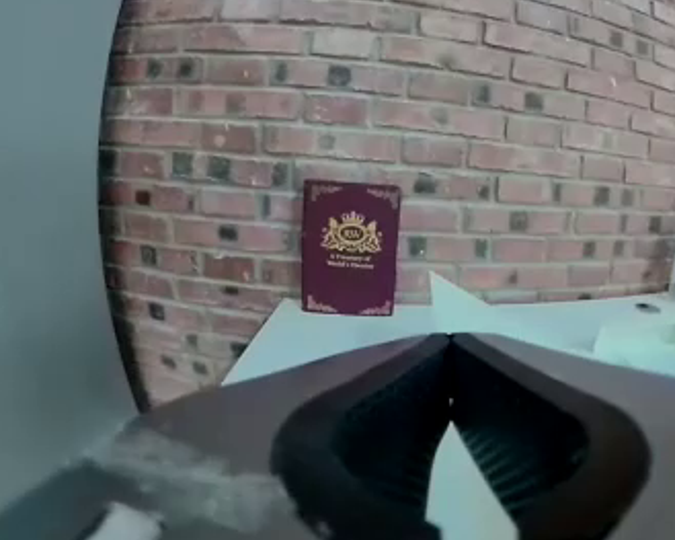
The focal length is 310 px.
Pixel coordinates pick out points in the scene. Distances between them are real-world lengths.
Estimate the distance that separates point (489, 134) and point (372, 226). 26.5 cm
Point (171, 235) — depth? 60.8 cm
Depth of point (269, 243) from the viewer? 58.1 cm
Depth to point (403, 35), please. 41.9 cm
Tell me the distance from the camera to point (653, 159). 40.4 cm
